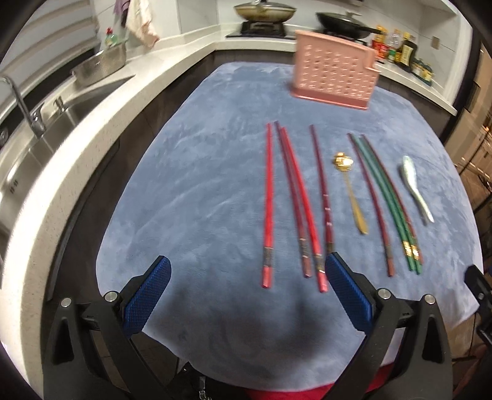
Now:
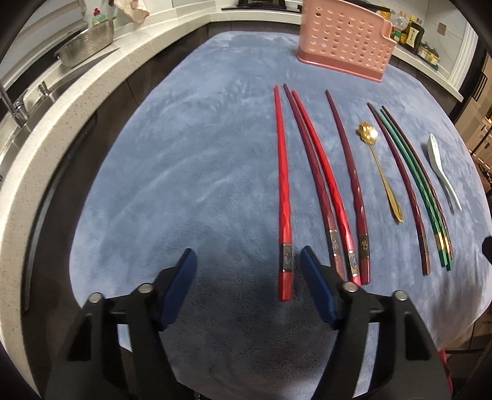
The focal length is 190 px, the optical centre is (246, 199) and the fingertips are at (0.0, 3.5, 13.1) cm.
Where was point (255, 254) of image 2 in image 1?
[246, 254]
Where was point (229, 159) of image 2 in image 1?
[230, 186]
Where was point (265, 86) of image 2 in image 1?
[260, 123]
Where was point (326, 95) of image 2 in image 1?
[311, 129]
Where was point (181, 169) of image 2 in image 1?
[194, 192]
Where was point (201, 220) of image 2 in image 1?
[209, 230]
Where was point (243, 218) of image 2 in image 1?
[238, 229]
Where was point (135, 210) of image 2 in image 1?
[158, 222]
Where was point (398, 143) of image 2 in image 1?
[371, 168]
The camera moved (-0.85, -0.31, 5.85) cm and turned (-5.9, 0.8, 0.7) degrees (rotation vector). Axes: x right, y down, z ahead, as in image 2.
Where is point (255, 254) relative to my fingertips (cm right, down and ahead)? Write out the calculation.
Same point in image 1: (246, 254)
Lens distortion: small
With the camera's turn undone = (246, 254) rotated by (5.9, -0.8, -0.7) degrees = (244, 233)
Disparity in y = 233 - 254 = -21 px
Pixels from centre = 233 - 199 = 34 px
Depth = (focal length * move down - pixels from centre * move ahead) / disparity = (190 * (-0.31) - 34 * 5.85) / (-21) = (-58.9 - 198.9) / (-21) = -257.8 / (-21) = 12.3 cm
Right of the camera = (x - centre x) * depth / focal length = (255 - 246) * 12.3 / 190 = 0.6 cm
Down from the camera = (y - centre y) * depth / focal length = (254 - 199) * 12.3 / 190 = 3.6 cm
Offset = (right, down, depth) - fingertips = (0.6, 3.6, 12.3) - (0.0, 3.5, 13.1) = (0.6, 0.1, -0.8) cm
If I closed now, would that point be between the fingertips? yes
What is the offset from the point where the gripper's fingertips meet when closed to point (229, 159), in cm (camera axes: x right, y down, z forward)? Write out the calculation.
Same point in image 1: (230, 186)
Lens distortion: small
With the camera's turn undone = (230, 186) rotated by (5.9, -0.8, -0.7) degrees = (227, 166)
Disparity in y = 166 - 159 = 7 px, too small to triangulate
Estimated depth ~ 16.4 cm
Right of the camera = (x - centre x) * depth / focal length = (229 - 246) * 16.4 / 190 = -1.5 cm
Down from the camera = (y - centre y) * depth / focal length = (159 - 199) * 16.4 / 190 = -3.5 cm
Offset = (right, down, depth) - fingertips = (-1.5, -3.5, 16.4) - (0.0, 3.5, 13.1) = (-1.5, -7.0, 3.3) cm
If I closed now, would that point be between the fingertips? no
